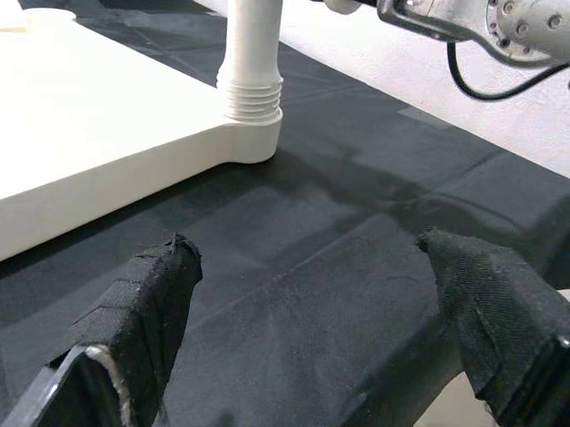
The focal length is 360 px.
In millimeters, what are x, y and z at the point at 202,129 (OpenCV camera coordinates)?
(-59, -60, 255)

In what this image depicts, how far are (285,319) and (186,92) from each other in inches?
9.07

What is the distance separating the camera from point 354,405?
0.157 m

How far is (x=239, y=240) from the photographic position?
0.227 m

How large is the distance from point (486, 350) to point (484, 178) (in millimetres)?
334

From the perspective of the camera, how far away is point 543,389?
0.206ft

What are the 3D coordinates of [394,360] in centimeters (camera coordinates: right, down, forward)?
(5.4, 7.3, 17.8)

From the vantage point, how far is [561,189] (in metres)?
0.364

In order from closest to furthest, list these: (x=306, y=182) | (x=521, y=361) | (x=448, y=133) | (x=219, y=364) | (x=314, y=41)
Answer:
(x=521, y=361) → (x=219, y=364) → (x=306, y=182) → (x=448, y=133) → (x=314, y=41)

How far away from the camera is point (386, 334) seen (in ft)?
0.615

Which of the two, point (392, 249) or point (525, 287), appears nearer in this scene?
point (525, 287)

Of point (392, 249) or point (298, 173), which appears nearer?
point (392, 249)

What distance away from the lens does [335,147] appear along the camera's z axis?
0.363 meters

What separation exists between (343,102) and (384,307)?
0.331 m

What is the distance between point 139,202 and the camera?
0.796 ft

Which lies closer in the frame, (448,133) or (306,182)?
(306,182)

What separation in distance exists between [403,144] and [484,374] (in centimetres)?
34.9

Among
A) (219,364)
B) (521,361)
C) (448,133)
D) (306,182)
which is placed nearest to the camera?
(521,361)

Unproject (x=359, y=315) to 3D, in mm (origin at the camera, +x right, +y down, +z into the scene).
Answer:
(40, 55, 195)

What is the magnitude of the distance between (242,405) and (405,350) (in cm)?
8.7

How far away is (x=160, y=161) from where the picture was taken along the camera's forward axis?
0.236 meters

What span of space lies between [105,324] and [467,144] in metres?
0.442

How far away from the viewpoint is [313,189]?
289 millimetres
